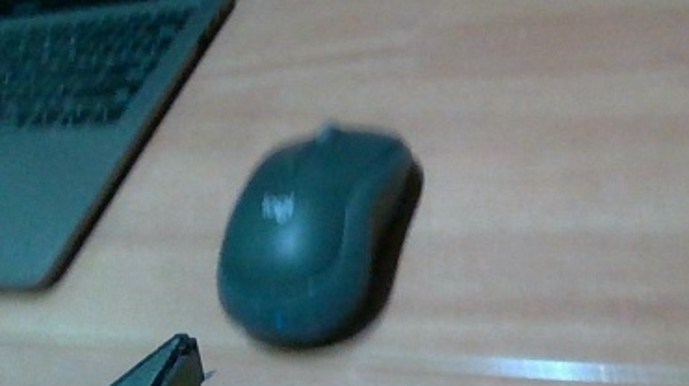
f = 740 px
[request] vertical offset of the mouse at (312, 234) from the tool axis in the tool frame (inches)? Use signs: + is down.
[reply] 2.3
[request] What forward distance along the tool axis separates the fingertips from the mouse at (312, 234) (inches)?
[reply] 4.9
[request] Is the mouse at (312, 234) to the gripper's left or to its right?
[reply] left
